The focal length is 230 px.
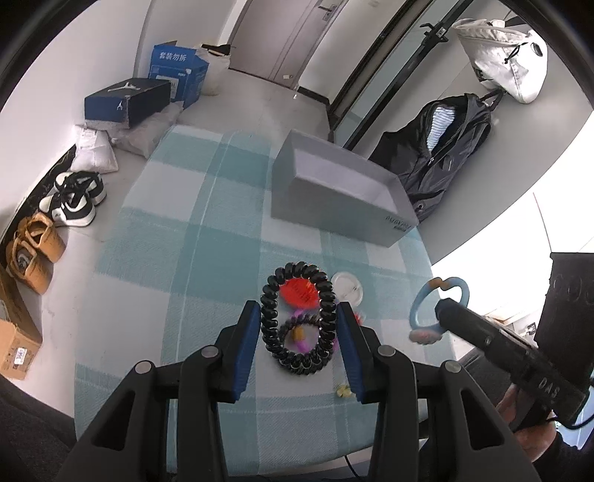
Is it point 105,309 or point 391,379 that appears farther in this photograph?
point 105,309

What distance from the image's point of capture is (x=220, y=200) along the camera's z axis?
23.2 cm

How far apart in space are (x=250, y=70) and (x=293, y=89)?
0.50 metres

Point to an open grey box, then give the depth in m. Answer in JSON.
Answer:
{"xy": [334, 189], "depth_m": 0.219}

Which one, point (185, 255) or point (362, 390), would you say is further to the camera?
point (185, 255)

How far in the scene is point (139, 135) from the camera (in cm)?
63.3

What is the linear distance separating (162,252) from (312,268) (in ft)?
0.44

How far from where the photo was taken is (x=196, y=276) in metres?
0.18

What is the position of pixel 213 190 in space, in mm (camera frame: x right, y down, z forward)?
(-92, -69, 234)

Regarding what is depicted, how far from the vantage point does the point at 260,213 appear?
0.811 ft

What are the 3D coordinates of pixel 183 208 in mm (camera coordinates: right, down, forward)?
(-113, -45, 206)

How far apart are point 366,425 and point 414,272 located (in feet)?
0.77

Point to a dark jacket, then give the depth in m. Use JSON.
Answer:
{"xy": [441, 152], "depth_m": 0.430}

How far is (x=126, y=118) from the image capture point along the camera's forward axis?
0.54 meters

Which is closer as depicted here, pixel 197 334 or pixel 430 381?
pixel 430 381

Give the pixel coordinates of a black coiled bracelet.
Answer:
[297, 319]

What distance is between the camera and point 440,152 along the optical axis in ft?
1.42

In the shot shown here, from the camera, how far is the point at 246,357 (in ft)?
0.27

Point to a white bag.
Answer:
(505, 55)

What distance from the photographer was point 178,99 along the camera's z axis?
92.7cm

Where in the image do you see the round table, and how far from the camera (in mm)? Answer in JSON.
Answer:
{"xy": [178, 259], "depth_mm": 179}

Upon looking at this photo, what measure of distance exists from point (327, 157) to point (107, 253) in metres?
0.28
